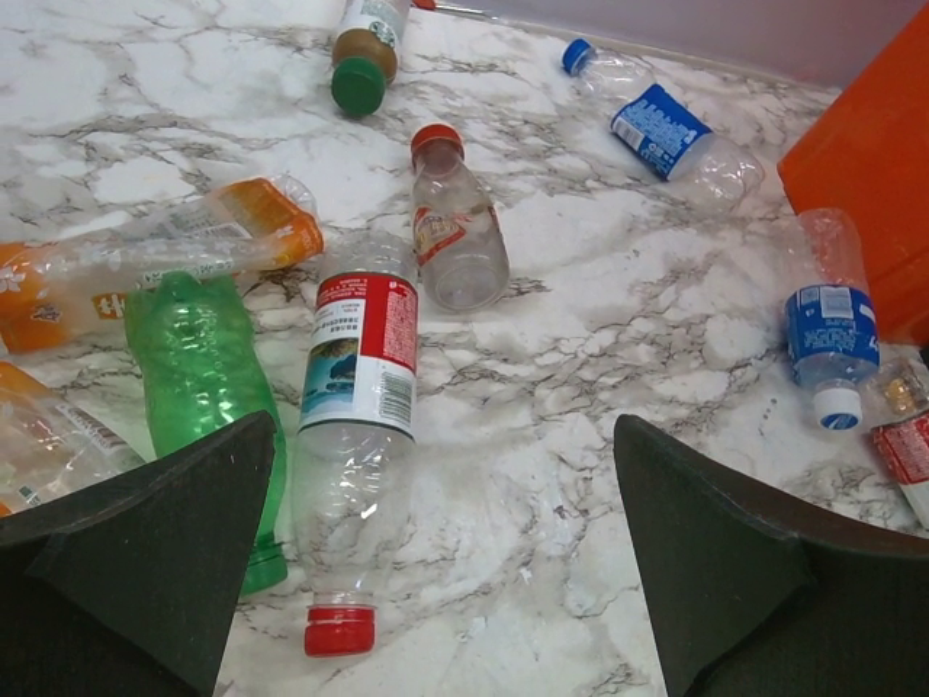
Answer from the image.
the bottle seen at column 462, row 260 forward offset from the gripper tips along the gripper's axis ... 19 cm
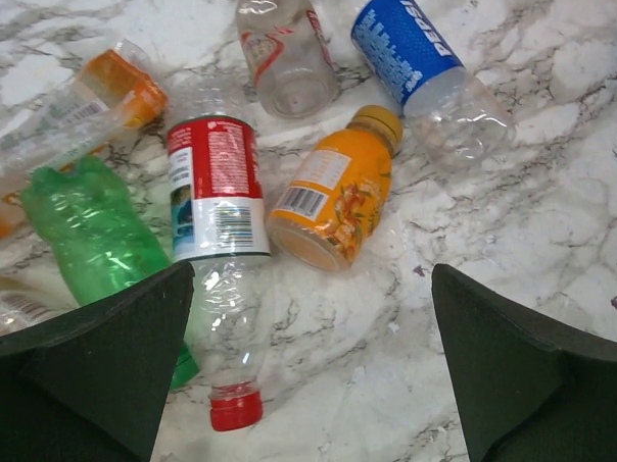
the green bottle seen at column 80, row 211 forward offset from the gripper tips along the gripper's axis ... 8 cm
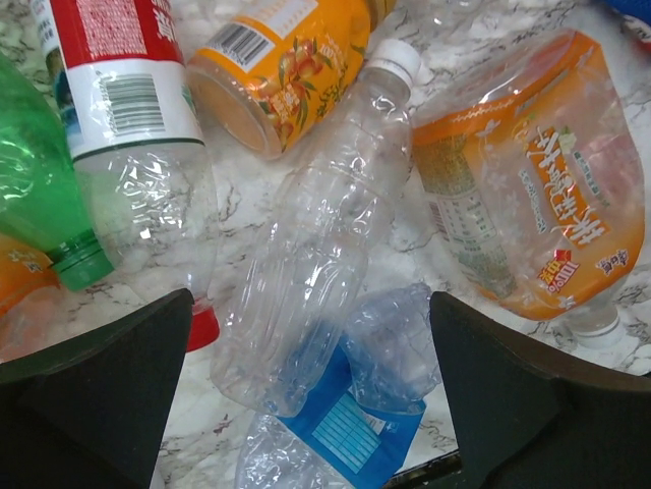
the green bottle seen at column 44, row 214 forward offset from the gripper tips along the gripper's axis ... 5 cm
